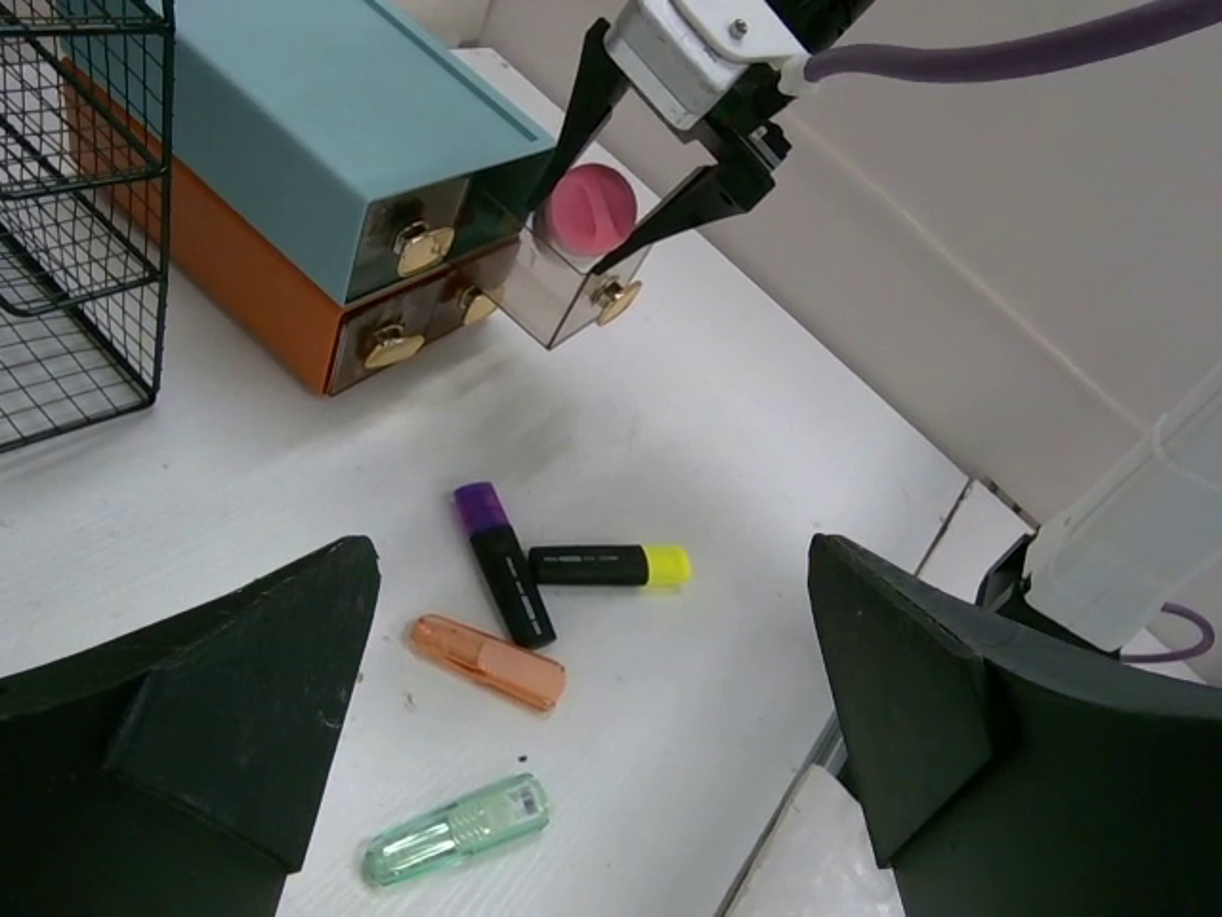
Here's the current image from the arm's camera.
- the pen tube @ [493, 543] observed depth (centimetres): 43.0
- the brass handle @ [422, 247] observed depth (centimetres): 39.8
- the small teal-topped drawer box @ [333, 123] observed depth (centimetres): 37.7
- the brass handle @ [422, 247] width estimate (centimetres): 2.3
